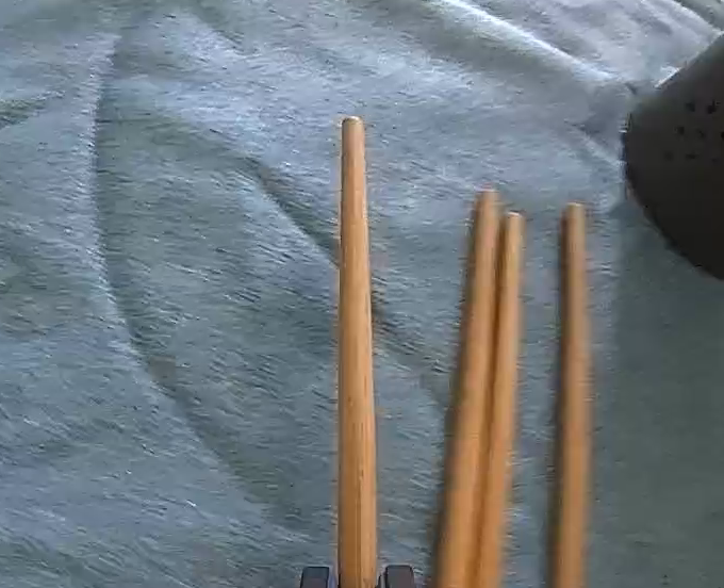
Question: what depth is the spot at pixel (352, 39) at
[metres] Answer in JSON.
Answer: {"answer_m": 0.191}

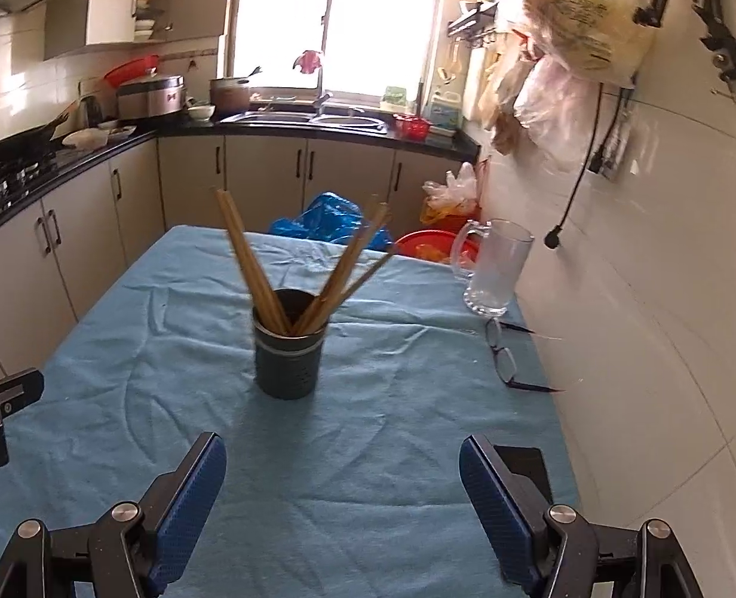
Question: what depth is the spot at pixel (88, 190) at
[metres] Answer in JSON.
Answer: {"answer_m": 0.992}

